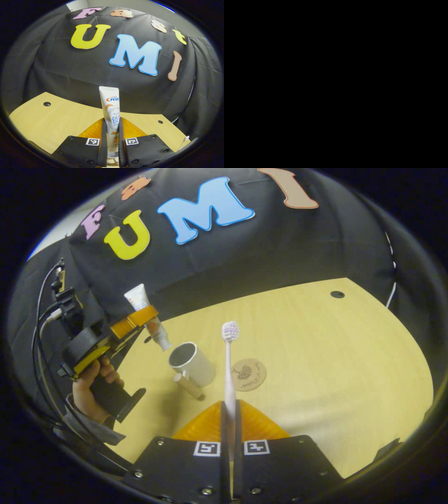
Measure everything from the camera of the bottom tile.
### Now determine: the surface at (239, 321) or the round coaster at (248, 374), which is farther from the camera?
surface at (239, 321)

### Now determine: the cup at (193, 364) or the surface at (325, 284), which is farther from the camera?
surface at (325, 284)

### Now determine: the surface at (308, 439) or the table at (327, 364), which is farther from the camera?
table at (327, 364)

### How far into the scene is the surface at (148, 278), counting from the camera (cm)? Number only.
66.2

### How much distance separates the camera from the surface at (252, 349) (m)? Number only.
0.389

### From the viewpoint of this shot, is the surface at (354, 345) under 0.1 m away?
No.

